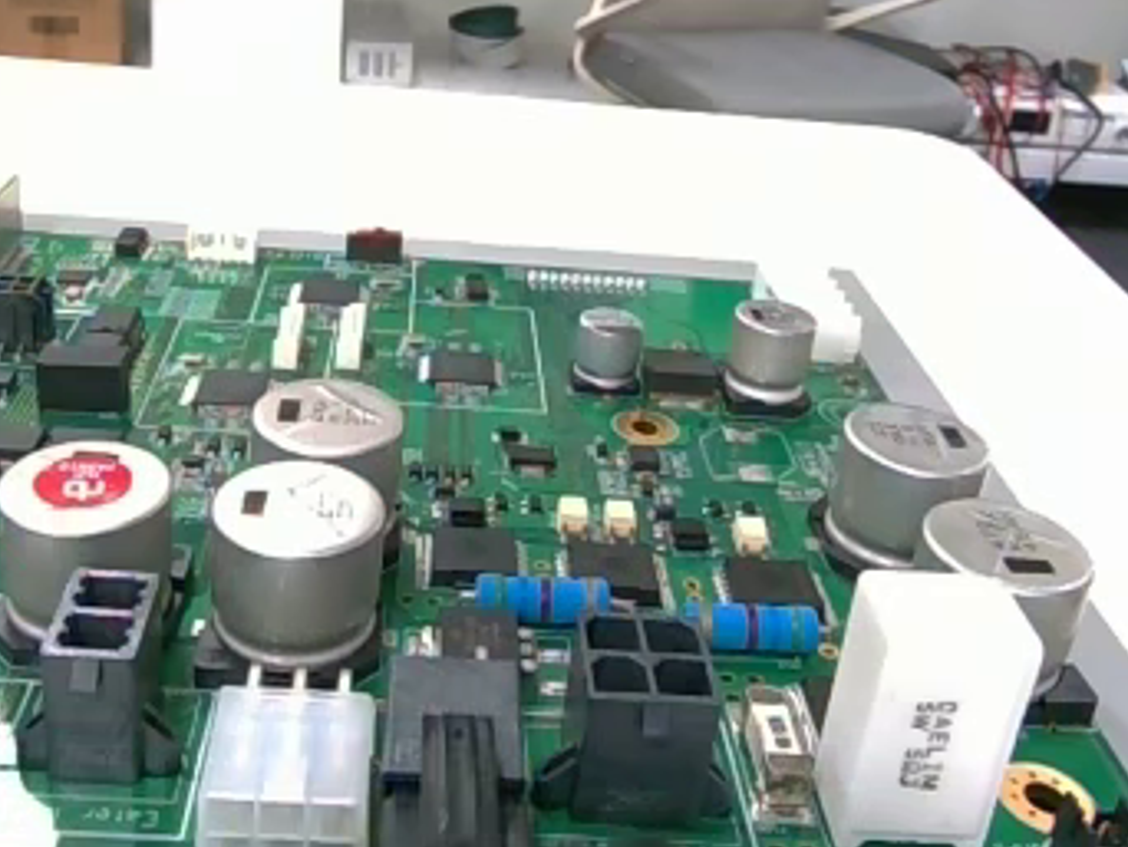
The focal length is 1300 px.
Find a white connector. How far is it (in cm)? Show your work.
Location: (298, 776)
Endpoints: (201, 772), (372, 781)
Span in pixels = sqrt((372 - 201)**2 + (781 - 772)**2) = 171 px
Actual span ~ 1.5 cm
Depth = focal length * actual span / span in pixels = 1300 * 1.5 / 171 = 11.4 cm
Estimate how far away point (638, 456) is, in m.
0.183
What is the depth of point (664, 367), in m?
0.202
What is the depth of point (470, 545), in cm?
16.1
